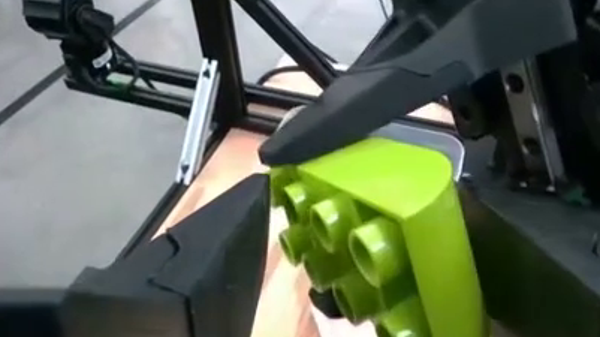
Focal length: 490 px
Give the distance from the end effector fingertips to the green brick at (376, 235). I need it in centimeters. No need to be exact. 3
